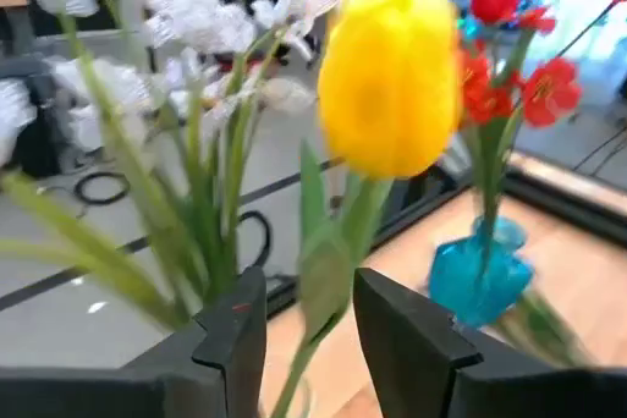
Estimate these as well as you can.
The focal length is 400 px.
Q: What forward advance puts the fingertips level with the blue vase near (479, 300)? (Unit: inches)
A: Something like 9 in.
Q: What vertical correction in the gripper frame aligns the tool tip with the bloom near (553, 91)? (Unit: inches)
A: It's 2 in up.
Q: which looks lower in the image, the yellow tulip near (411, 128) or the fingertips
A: In the image, the fingertips appear lower than the yellow tulip near (411, 128).
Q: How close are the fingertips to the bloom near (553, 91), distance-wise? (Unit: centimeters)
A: Something like 20 cm.
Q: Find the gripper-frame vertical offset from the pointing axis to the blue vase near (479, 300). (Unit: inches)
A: It's 6 in down in the gripper's frame.
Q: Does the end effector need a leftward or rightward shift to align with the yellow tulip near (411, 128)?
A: Right.
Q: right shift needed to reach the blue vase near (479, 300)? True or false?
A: true
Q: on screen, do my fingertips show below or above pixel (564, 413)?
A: The fingertips appear above pixel (564, 413) in the picture.
